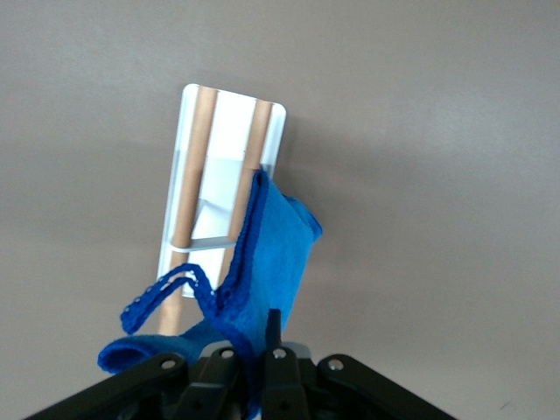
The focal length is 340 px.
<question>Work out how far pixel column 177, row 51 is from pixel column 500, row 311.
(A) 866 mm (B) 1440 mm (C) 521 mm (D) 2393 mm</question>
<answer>C</answer>
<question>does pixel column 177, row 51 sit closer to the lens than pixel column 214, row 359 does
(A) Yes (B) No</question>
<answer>B</answer>
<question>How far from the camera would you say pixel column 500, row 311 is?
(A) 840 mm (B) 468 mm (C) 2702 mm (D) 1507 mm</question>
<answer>B</answer>
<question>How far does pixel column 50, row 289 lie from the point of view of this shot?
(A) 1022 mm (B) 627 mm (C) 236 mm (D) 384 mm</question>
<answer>D</answer>
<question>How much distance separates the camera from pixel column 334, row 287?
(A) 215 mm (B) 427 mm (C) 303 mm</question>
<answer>B</answer>
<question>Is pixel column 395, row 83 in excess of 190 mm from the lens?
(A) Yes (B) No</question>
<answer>A</answer>
